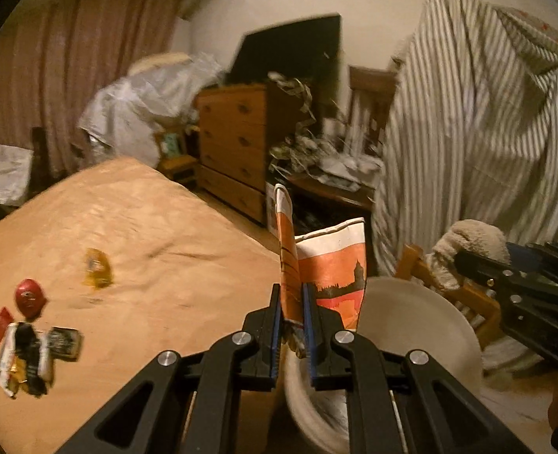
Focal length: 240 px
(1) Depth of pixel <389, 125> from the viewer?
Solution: 0.652 meters
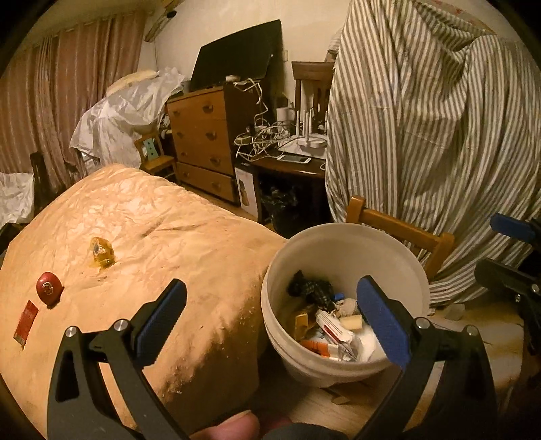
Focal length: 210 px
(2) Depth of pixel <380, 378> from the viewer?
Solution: 0.329 meters
